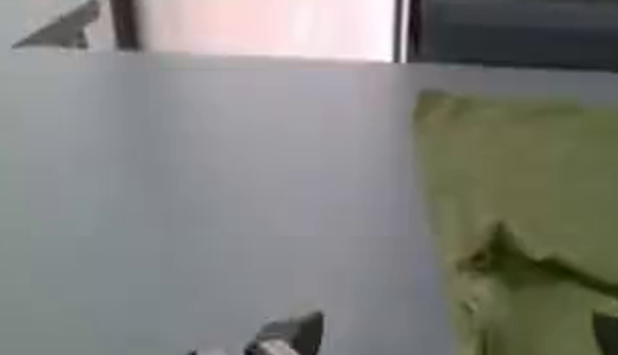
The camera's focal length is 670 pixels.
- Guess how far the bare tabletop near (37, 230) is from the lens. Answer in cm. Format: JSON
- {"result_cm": 34}
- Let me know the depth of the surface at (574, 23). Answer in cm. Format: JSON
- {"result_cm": 104}
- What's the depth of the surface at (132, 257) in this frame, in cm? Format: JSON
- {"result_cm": 32}
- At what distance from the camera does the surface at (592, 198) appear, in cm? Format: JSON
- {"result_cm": 36}
